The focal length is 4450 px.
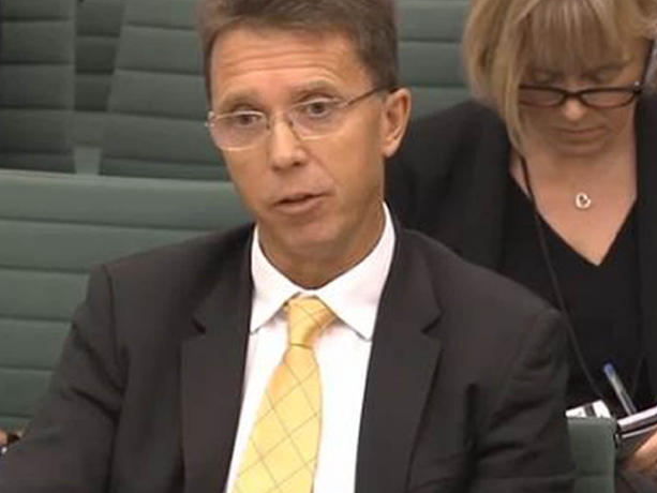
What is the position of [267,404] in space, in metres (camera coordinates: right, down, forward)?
(-0.07, 0.18, 5.08)

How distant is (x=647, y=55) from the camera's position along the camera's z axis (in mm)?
6169

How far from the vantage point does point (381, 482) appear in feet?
16.1

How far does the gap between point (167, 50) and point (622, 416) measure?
8.25 ft

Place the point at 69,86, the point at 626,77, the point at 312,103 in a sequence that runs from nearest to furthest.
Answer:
the point at 312,103
the point at 626,77
the point at 69,86

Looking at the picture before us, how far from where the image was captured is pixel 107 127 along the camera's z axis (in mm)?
8490

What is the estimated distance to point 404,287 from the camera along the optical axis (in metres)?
5.15

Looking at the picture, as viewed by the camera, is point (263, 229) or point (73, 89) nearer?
point (263, 229)

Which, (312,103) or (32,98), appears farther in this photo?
(32,98)

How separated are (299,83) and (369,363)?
0.34m

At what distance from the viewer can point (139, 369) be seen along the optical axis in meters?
5.12

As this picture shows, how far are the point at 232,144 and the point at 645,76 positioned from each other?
1337 mm

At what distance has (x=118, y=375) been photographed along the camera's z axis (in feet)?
16.9

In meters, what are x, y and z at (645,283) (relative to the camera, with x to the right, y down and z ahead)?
(0.45, 0.05, 6.27)

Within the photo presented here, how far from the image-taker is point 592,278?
6343mm

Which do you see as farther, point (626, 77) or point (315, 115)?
point (626, 77)

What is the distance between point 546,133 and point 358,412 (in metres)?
1.40

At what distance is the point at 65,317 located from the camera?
6.65 m

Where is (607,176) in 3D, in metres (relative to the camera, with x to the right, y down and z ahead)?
(0.40, -0.10, 6.45)

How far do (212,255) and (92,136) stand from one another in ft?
15.7

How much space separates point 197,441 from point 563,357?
43 cm

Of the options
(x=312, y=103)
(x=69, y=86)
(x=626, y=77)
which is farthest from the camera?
(x=69, y=86)

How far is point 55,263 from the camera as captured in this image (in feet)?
21.8
